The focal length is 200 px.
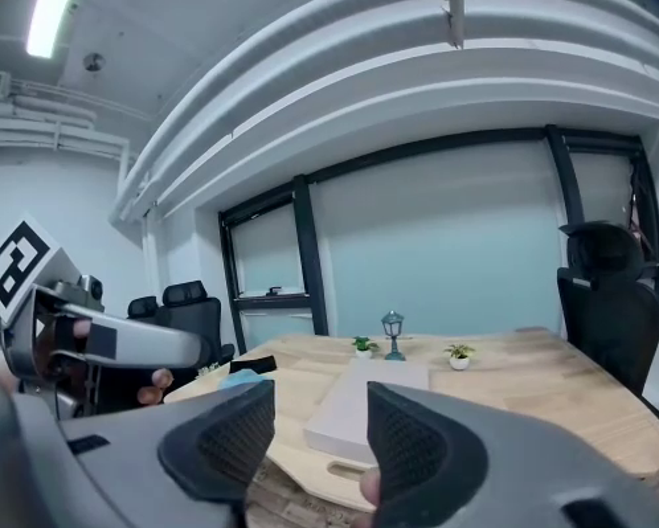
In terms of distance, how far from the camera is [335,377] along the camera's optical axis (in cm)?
59.5

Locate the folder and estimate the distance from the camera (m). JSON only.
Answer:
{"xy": [360, 408], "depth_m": 0.360}

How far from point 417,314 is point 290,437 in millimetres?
1034

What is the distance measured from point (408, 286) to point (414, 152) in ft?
2.648

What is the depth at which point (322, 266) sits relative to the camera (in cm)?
141.1

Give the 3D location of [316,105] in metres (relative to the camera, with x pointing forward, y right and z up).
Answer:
(0.959, -0.055, 0.879)

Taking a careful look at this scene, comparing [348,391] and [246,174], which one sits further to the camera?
[246,174]

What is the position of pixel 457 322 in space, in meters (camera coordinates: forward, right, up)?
(1.056, 0.766, -0.330)

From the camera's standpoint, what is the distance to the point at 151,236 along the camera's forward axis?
160.6 centimetres

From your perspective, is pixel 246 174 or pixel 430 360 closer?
pixel 430 360

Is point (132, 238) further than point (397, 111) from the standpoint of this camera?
Yes

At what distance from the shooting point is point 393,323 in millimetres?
629

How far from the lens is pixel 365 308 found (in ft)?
4.267

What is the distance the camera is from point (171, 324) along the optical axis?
1.201 meters

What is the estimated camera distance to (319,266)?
1387 millimetres

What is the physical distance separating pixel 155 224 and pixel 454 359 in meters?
2.577

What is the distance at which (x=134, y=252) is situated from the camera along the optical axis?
1686 millimetres

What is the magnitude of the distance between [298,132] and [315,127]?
0.367ft
